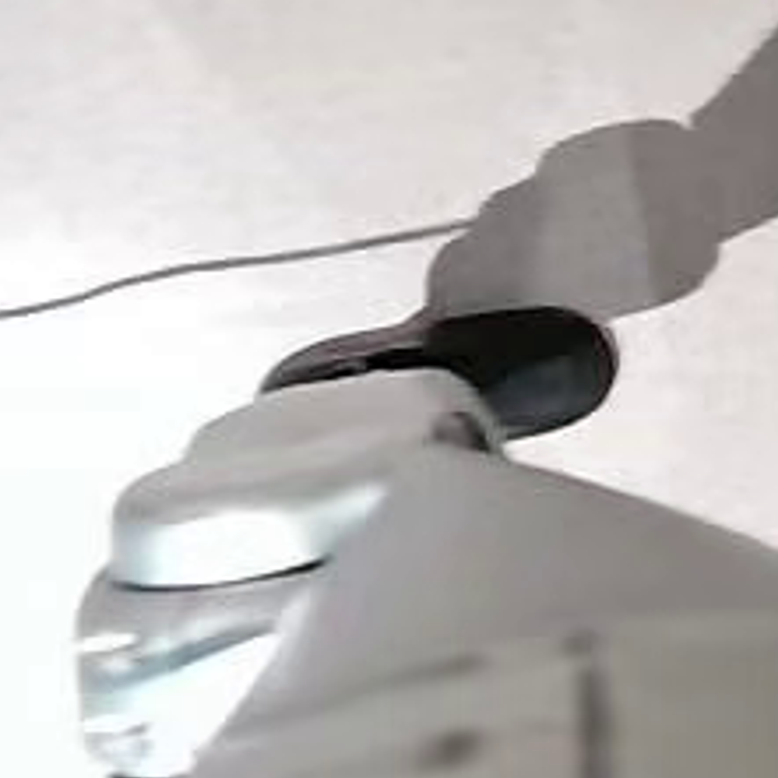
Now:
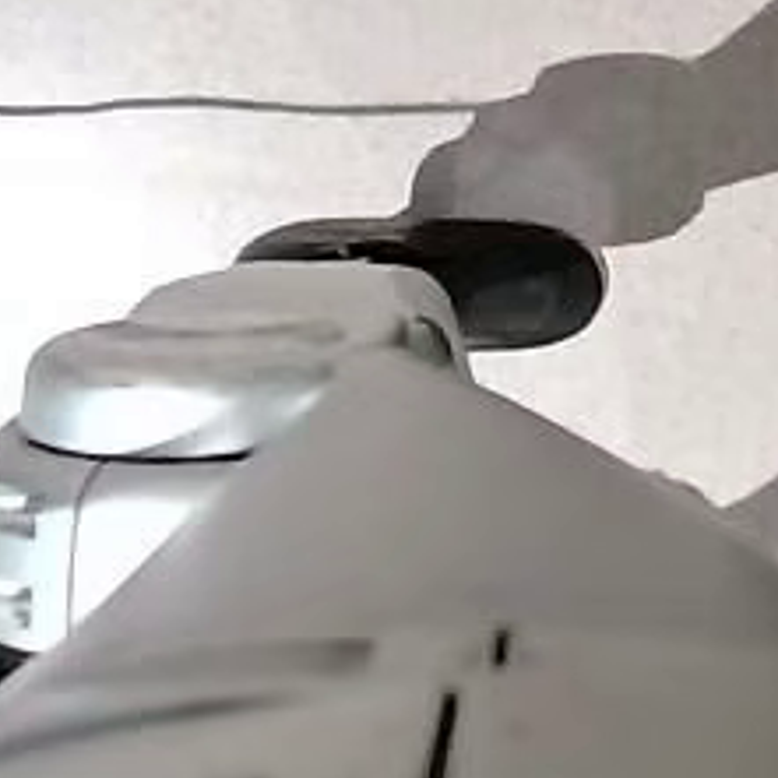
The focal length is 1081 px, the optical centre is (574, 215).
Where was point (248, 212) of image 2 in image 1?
[261, 345]
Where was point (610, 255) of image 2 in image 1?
[621, 325]
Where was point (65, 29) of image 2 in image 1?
[60, 200]
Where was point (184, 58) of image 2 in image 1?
[178, 206]
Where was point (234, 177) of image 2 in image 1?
[243, 313]
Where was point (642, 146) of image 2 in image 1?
[632, 214]
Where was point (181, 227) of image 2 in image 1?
[199, 370]
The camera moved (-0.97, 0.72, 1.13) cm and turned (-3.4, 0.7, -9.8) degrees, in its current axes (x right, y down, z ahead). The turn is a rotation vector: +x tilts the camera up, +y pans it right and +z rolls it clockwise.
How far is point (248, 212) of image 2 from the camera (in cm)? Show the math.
Same point in image 1: (261, 345)
Lens distortion: small
Corrected for the turn = (261, 345) rotated by (3.4, -0.7, 9.8) degrees = (236, 225)
Disparity in y = 225 - 212 = 13 px
Pixels from centre = 225 - 215 = 10 px
Depth = (focal length * move down - pixels from centre * move ahead) / disparity = (1081 * 0.72 - 10 * 1.13) / 13 = (778.32 - 11.3) / 13 = 767.02 / 13 = 59.0 cm
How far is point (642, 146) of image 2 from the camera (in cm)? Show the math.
Same point in image 1: (632, 214)
Lens distortion: small
Corrected for the turn = (632, 214) rotated by (3.4, -0.7, 9.8) degrees = (624, 159)
Disparity in x = 624 - 642 = -18 px
Pixels from centre = 624 - 574 = 50 px
Depth = (focal length * move right - pixels from centre * move ahead) / disparity = (1081 * (-0.97) - 50 * 1.13) / (-18) = (-1048.57 - 56.5) / (-18) = -1105.07 / (-18) = 61.4 cm
